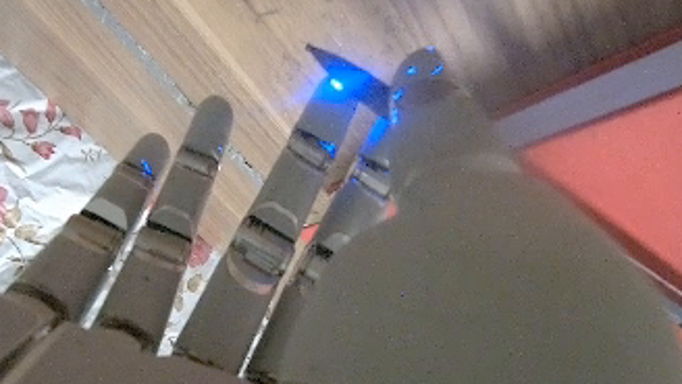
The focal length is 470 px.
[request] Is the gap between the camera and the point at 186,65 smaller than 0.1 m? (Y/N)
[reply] N
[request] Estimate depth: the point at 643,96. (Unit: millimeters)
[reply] 129 mm
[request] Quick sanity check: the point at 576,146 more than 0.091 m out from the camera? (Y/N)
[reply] Y
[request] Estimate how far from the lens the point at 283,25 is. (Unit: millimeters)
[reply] 214 mm
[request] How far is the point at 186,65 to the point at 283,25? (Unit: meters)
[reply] 0.094 m
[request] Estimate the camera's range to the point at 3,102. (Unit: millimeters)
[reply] 444 mm
